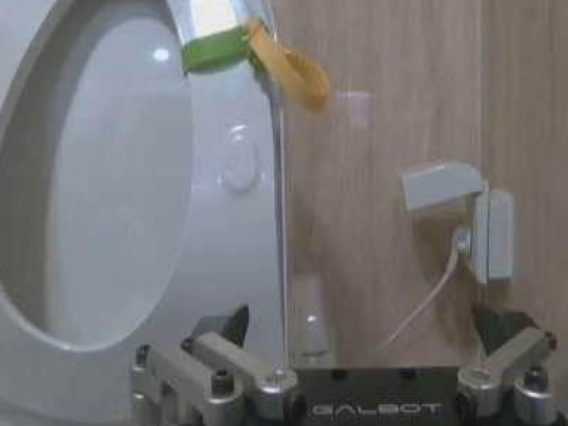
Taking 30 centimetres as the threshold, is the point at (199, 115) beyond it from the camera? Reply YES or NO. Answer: YES
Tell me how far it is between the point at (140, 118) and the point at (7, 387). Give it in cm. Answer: 23.5 centimetres
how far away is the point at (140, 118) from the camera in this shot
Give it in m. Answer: 0.539 metres
